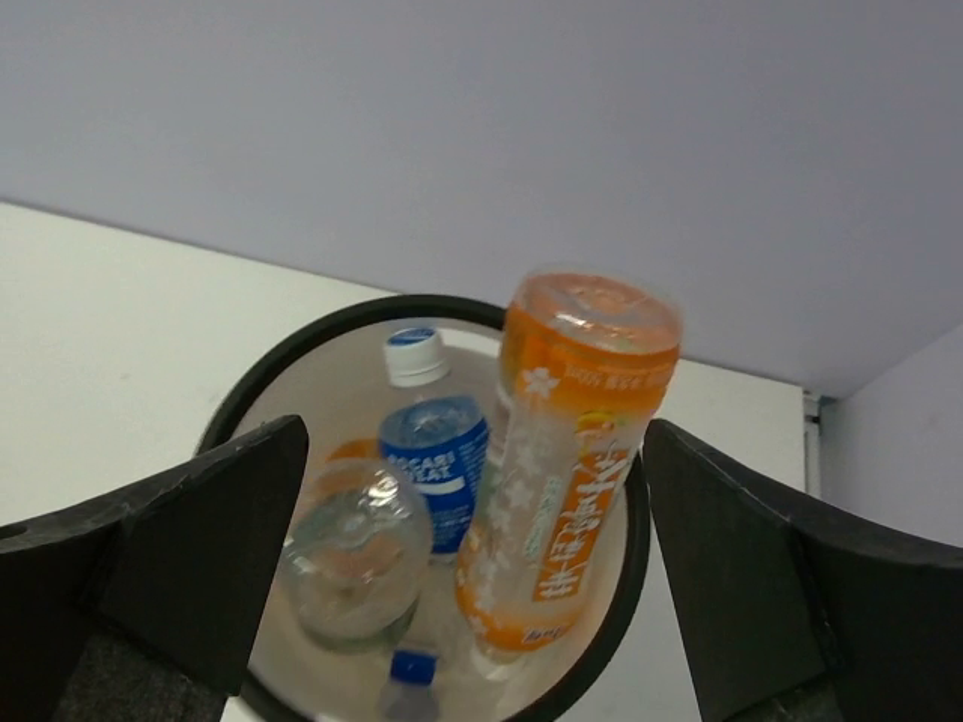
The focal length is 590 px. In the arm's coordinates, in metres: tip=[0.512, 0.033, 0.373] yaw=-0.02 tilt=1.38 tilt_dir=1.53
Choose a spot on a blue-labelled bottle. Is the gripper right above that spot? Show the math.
Blue-labelled bottle: pixel (437, 435)
Spot straight below the gripper: (461, 547)
Gap right in the picture ~ -0.014 m
Gap up in the picture ~ 0.054 m
Picture right, in the arm's axes = (cos(yaw), sin(yaw)) = (cos(-0.02), sin(-0.02)) = (1.000, -0.020)
Picture up, in the arm's axes = (-sin(yaw), cos(yaw)) = (0.020, 1.000)
Move = gap right * picture right + gap up * picture up = -0.014 * (1.000, -0.020) + 0.054 * (0.020, 1.000) = (-0.013, 0.054) m
Target = tip + move = (0.512, 0.033) + (-0.013, 0.054) = (0.499, 0.087) m
Length of the move = sqrt((-0.013)**2 + 0.054**2) = 0.056 m
Lined up (within 0.02 m)? 0.056 >= 0.02, so no
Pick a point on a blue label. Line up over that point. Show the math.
Blue label: pixel (443, 470)
Spot straight below the gripper: (461, 547)
Gap right in the picture ~ -0.011 m
Gap up in the picture ~ 0.038 m
Picture right, in the arm's axes = (cos(yaw), sin(yaw)) = (cos(-0.02), sin(-0.02)) = (1.000, -0.020)
Picture up, in the arm's axes = (-sin(yaw), cos(yaw)) = (0.020, 1.000)
Move = gap right * picture right + gap up * picture up = -0.011 * (1.000, -0.020) + 0.038 * (0.020, 1.000) = (-0.010, 0.038) m
Target = tip + move = (0.512, 0.033) + (-0.010, 0.038) = (0.502, 0.071) m
Length of the move = sqrt((-0.010)**2 + 0.038**2) = 0.039 m
Lined up already (within 0.02 m)? 0.039 >= 0.02, so no
